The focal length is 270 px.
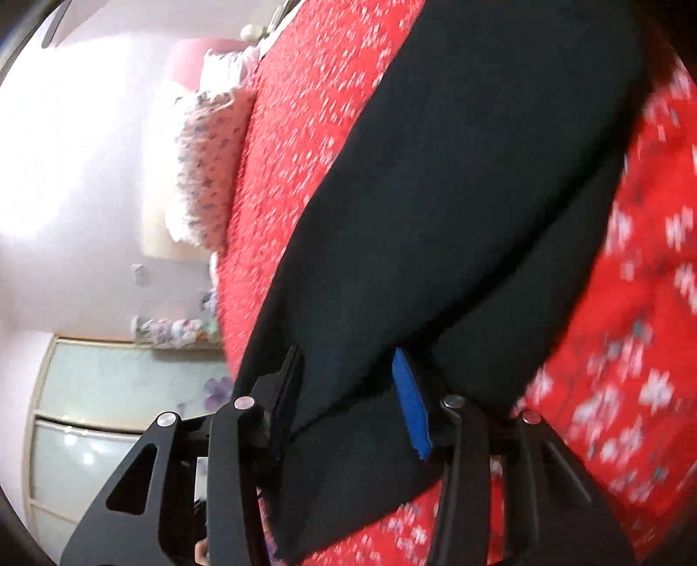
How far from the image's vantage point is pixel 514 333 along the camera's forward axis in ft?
0.26

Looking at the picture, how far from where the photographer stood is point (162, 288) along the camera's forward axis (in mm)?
1664

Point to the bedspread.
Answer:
(631, 348)

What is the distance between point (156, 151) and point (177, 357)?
156.6 centimetres

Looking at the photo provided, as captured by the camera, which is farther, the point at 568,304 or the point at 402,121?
the point at 402,121

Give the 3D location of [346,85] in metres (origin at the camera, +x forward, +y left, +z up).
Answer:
(0.193, 0.003, 0.180)

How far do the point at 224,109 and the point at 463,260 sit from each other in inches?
38.03

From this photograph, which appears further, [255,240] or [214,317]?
[214,317]

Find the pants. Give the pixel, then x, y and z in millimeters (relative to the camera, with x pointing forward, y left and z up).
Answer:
(458, 196), at (95, -42, 35)

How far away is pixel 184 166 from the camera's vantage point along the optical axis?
777 millimetres

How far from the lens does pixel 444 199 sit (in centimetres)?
10.0

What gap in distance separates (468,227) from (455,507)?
0.292 ft

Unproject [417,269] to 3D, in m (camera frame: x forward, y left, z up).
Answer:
(0.110, -0.029, 0.007)

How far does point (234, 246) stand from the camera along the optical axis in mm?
816

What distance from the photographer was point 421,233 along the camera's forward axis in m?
0.11

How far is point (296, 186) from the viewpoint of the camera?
0.29 m

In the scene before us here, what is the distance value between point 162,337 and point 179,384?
0.38 metres

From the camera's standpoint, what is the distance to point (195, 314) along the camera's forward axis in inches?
74.11

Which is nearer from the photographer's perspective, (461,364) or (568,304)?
(568,304)
